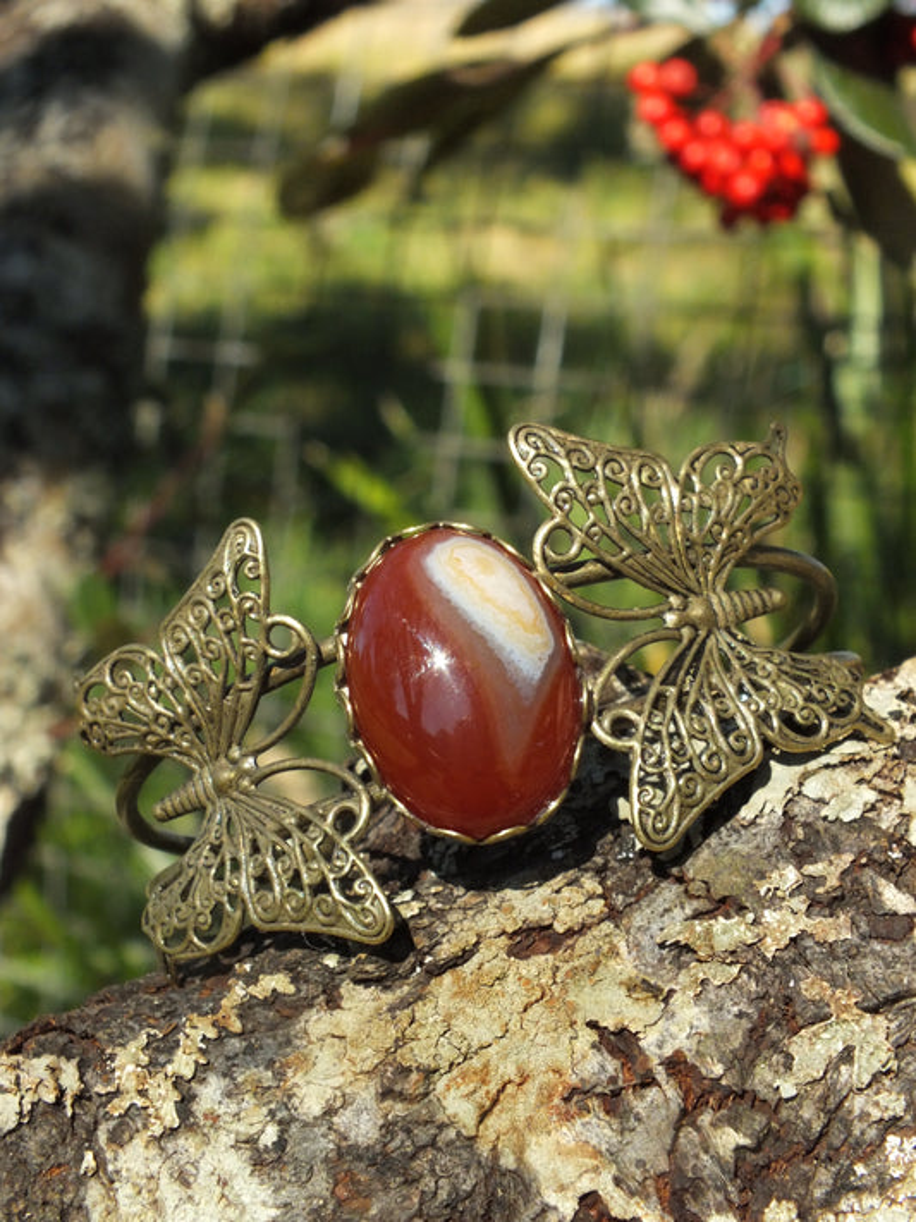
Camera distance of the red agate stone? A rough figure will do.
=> Roughly 19 centimeters.
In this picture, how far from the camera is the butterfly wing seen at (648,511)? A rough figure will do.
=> Roughly 20 centimeters.
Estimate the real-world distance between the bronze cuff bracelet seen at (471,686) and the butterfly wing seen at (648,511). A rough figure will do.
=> Roughly 3 centimeters.
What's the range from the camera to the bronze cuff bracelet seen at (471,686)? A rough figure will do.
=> Roughly 19 centimeters.
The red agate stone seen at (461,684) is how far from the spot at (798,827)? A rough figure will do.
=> Roughly 3 centimeters.
